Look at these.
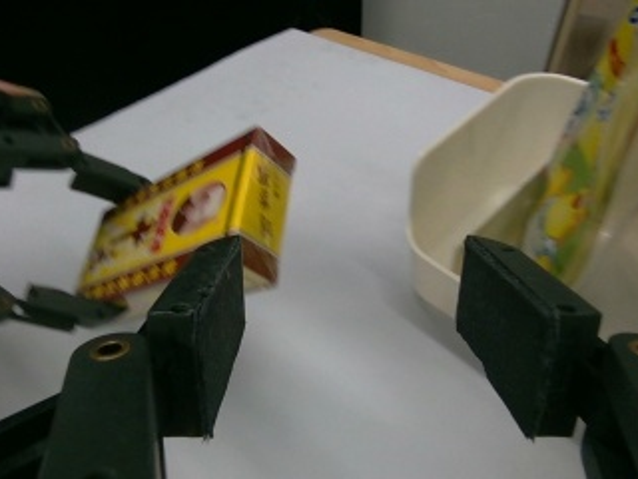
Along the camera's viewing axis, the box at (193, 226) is 16.1 cm out.
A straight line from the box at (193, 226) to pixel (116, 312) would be 6.2 cm long.
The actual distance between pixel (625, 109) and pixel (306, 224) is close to 20.3 cm.
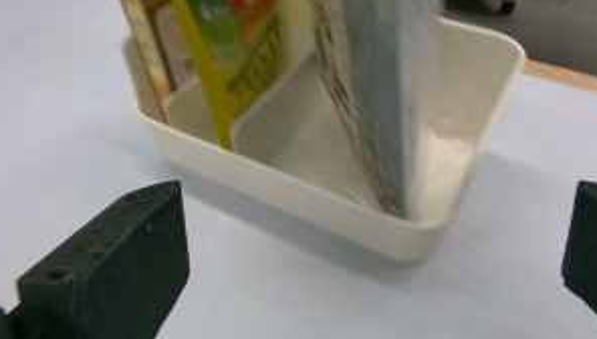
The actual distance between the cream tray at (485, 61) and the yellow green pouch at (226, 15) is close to 17.0 cm.
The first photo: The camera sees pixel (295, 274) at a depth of 29.3 cm.
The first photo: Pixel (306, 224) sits 32.5 cm from the camera.
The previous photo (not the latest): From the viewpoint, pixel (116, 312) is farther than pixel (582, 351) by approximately 12.0 cm.
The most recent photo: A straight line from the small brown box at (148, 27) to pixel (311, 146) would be 14.0 cm long.
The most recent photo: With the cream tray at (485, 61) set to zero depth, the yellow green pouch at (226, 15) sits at -3.7 cm.
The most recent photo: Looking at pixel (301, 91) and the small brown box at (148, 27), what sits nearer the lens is the small brown box at (148, 27).
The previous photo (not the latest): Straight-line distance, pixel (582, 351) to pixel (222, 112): 42.8 cm.
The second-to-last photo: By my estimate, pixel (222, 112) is 44.4 cm from the camera.
